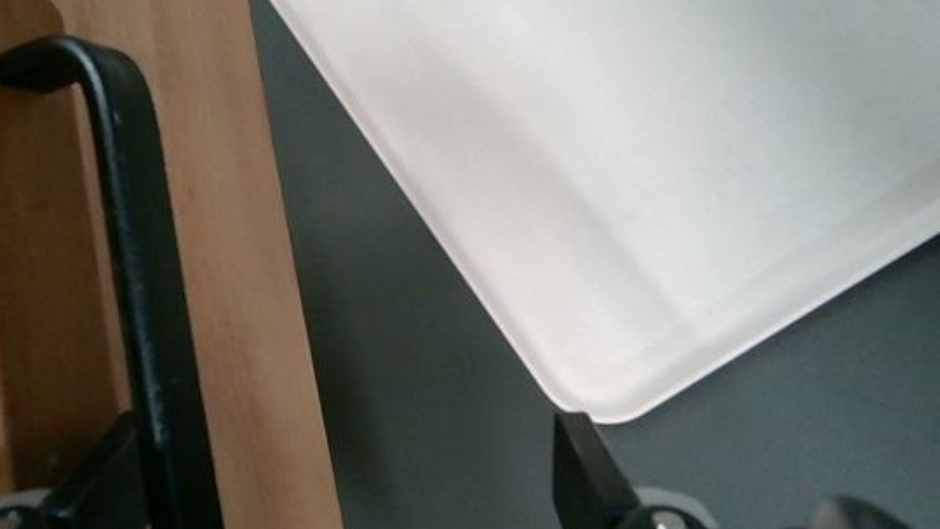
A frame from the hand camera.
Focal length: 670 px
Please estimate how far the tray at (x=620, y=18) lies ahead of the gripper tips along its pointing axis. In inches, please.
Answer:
about 8.0 inches
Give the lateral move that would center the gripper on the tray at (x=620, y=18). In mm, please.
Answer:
right by 125 millimetres
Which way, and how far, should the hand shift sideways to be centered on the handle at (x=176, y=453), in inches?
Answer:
left by 1.1 inches
